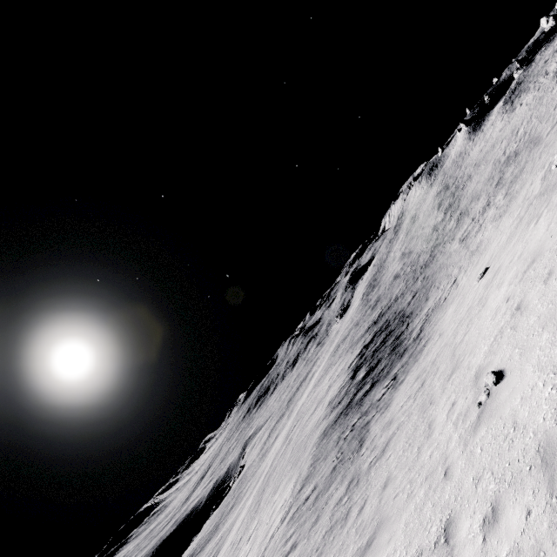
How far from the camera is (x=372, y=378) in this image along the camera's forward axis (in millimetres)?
21406

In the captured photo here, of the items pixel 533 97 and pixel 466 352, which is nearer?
pixel 466 352

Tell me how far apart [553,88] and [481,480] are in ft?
167

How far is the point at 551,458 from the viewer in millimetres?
3432

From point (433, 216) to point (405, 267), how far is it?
1580 centimetres

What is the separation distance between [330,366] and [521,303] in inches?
1619

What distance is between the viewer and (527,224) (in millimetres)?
12586

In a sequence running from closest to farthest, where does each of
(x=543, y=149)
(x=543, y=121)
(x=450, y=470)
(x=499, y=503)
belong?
(x=499, y=503) < (x=450, y=470) < (x=543, y=149) < (x=543, y=121)

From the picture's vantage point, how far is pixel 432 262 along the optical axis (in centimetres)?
3694

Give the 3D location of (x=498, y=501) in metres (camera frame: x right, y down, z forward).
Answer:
(3.08, 3.13, 3.90)

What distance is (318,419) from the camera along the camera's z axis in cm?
2559

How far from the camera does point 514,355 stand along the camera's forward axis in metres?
6.03

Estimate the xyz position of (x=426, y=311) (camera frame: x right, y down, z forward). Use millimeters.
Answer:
(12738, 2802, 23906)

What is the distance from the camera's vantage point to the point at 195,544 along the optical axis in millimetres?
58781

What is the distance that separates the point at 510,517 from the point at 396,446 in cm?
681

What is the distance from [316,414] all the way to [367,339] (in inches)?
467

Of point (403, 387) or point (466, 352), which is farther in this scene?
point (403, 387)

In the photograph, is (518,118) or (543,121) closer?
(543,121)

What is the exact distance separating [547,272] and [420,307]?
21.1m

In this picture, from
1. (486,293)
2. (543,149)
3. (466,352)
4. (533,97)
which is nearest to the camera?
(466,352)

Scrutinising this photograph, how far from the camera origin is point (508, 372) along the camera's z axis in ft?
19.2

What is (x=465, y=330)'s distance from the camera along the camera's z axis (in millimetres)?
11445

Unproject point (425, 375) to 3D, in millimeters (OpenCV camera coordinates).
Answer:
(6722, 4448, 12766)
